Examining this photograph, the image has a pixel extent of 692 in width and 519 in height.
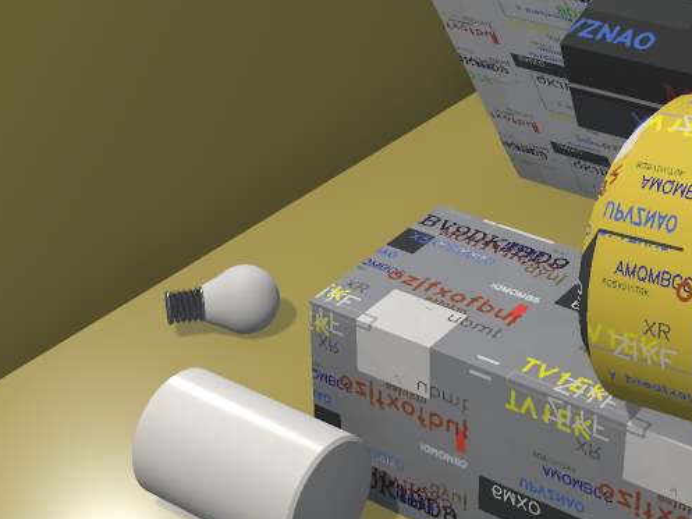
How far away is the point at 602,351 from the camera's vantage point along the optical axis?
398 millimetres

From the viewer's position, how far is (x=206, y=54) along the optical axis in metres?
0.615

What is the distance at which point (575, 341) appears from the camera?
1.520 ft

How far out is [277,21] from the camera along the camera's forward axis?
647 millimetres

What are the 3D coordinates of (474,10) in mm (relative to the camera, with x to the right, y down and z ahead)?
(50, -97, 599)

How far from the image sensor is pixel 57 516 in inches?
19.83

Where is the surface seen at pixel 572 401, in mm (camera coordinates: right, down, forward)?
(64, 40, 438)

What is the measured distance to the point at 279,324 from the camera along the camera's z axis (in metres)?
0.606

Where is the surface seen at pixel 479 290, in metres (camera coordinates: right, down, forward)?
(0.042, 0.010, 0.489)

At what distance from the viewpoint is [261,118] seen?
25.90 inches

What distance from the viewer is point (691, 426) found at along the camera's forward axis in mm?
427

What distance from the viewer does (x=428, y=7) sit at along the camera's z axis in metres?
0.741
